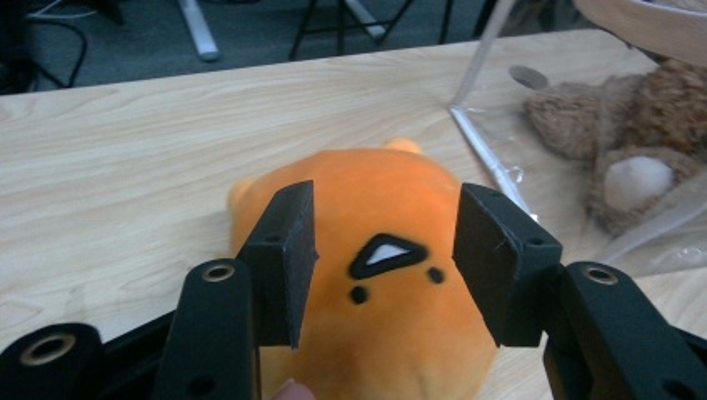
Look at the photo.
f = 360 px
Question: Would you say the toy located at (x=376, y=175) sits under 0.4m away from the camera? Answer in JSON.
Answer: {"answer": true}

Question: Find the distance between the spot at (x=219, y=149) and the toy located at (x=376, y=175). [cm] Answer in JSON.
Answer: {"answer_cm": 16.8}

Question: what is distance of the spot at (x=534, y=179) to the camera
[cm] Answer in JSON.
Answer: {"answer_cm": 32.4}

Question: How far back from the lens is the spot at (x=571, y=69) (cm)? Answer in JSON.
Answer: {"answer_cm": 33.9}

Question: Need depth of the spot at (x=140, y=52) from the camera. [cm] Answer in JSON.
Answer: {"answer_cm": 132.3}

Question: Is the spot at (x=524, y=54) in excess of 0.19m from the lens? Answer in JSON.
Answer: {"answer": true}

